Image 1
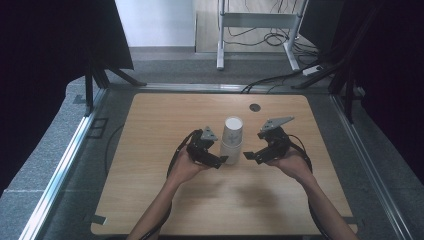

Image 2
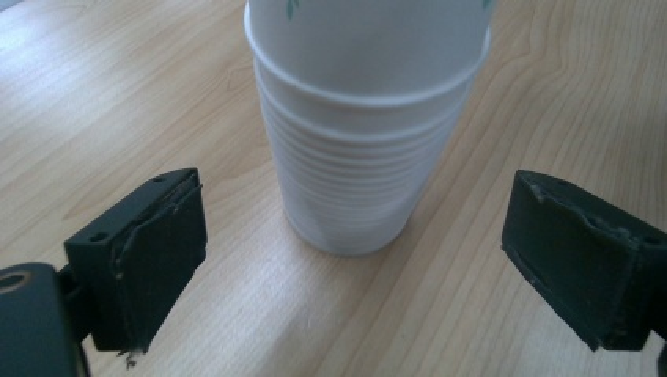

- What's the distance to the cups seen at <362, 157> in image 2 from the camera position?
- approx. 104 mm
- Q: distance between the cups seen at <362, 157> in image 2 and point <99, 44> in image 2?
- approx. 264 mm
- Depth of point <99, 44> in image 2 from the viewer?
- approx. 259 mm
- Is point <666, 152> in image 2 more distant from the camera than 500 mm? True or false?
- false
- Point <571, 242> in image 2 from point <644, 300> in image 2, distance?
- approx. 15 mm
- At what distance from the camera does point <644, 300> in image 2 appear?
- approx. 61 mm
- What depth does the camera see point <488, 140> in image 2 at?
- approx. 219 mm
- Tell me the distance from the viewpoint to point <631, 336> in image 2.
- approx. 64 mm
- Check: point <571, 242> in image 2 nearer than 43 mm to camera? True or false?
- false
